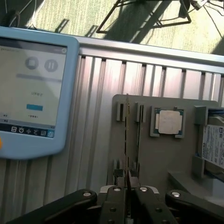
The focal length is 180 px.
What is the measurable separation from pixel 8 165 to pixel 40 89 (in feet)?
0.53

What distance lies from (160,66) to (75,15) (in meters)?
1.05

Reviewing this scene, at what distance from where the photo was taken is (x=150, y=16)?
3.932 ft

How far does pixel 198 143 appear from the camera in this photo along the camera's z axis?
0.35 m

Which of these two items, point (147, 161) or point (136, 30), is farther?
point (136, 30)

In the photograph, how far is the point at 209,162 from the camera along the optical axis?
307 millimetres

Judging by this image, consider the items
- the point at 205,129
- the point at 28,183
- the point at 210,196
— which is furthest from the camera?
the point at 28,183

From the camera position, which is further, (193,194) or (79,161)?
(79,161)

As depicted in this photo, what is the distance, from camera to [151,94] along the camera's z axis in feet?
1.18

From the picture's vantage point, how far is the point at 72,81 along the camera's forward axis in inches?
12.73

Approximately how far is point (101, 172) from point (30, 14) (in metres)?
1.25

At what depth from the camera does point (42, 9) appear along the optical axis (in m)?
1.20

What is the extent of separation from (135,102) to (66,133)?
0.14 m

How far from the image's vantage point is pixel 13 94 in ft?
1.06

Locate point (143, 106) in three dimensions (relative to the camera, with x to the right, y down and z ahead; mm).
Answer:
(57, -10, 330)

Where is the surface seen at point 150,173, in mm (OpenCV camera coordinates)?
(73, 119, 351)

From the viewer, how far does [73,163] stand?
1.158ft

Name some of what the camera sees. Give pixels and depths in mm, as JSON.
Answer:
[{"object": "pendant", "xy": [9, 84], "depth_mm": 323}]
